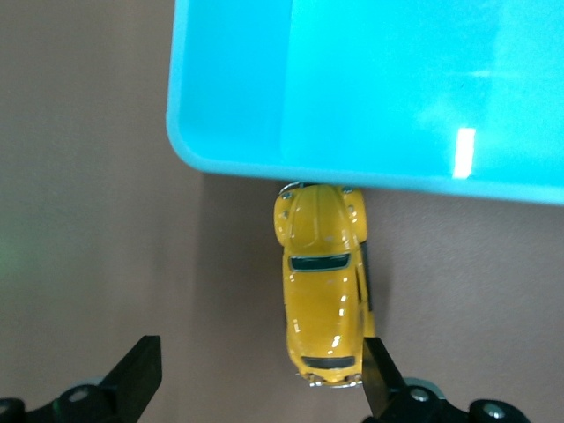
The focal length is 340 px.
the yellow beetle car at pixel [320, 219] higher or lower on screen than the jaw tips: higher
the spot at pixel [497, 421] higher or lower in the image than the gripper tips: lower
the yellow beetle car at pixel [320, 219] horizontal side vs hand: right
